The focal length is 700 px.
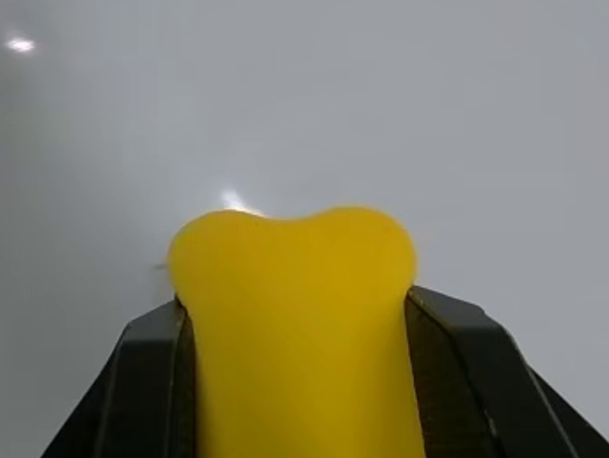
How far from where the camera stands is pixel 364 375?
9.3 centimetres

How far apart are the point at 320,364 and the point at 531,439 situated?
0.03 meters

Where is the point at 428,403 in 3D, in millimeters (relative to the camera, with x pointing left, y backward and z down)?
(-15, -88, 22)

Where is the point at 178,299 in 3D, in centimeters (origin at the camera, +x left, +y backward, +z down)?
(1.9, -10.2, 1.0)

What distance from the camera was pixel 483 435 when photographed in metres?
0.07

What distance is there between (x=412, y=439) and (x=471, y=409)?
0.02m

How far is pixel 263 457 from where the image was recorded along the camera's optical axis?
8.5 centimetres

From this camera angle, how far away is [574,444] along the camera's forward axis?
2.70 inches

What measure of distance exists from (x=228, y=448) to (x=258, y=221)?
3.6cm

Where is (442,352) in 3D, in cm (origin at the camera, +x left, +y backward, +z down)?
(-1.6, -8.3, 1.4)

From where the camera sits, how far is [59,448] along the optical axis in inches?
2.61

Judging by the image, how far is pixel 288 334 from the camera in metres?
0.09

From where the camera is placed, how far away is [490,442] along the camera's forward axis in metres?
0.07

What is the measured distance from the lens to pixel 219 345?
9.3 cm

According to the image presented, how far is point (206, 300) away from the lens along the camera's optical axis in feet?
0.32

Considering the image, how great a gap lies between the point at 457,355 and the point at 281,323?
1.02 inches
